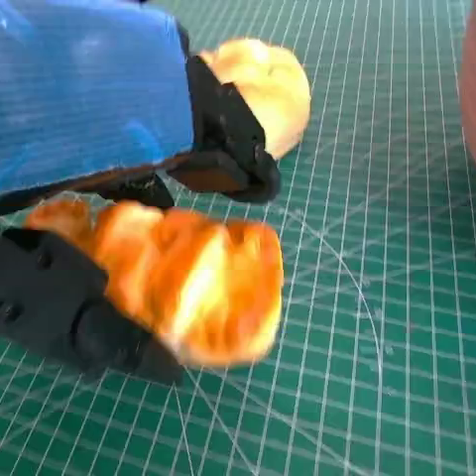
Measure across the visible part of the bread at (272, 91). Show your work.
Actual size ≈ 6.2 cm
Endpoints: (235, 39), (303, 134)
Size in the image = sqrt((303 - 235)^2 + (134 - 39)^2) = 117 px
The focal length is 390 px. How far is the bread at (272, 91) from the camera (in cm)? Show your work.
Depth = focal length * actual size / size in the image = 390 * 6.2 / 117 = 20.7 cm
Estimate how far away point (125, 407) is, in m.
0.151
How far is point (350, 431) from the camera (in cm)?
13.7
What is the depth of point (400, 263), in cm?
17.2
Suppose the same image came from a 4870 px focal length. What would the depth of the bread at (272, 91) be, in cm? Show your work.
Depth = focal length * actual size / size in the image = 4870 * 6.2 / 117 = 258.1 cm
